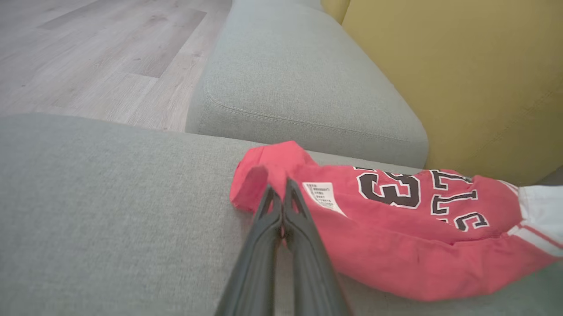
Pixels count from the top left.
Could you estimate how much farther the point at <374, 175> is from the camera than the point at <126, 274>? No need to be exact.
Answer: 11 centimeters
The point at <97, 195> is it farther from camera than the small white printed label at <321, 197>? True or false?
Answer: true
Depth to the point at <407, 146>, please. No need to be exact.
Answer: 49 centimeters
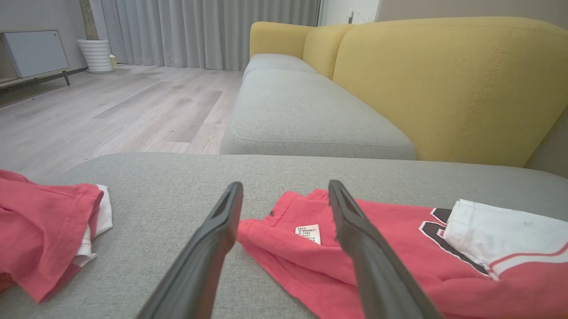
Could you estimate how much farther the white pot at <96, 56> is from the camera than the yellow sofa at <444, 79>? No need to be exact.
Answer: 194 centimeters
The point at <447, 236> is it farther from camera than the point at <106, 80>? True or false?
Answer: false
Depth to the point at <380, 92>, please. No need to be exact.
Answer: 90 centimeters
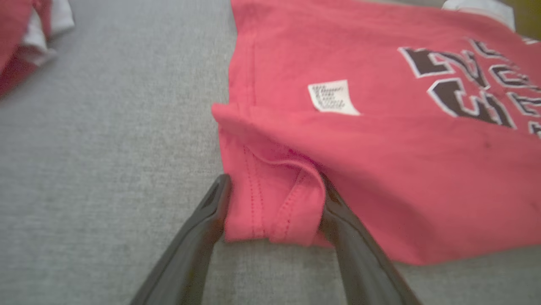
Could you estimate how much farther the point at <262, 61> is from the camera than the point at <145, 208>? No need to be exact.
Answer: 4 centimeters
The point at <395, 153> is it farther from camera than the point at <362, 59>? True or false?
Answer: false
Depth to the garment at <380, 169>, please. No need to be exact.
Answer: 9 centimeters
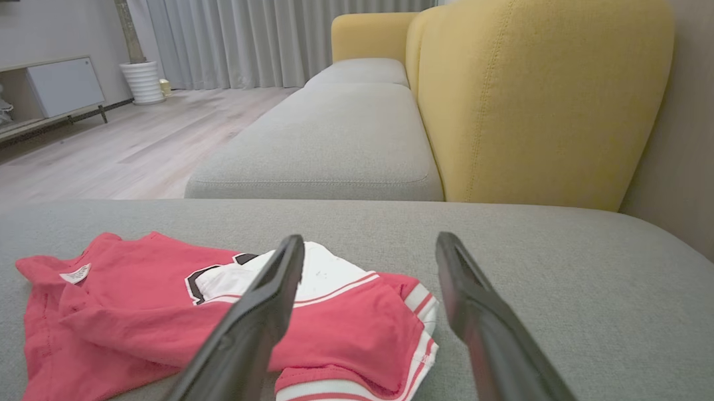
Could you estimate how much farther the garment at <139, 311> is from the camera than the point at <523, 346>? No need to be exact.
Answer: 17 centimeters
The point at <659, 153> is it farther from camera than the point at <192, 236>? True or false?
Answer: true
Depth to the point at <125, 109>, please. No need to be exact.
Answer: 311 centimeters
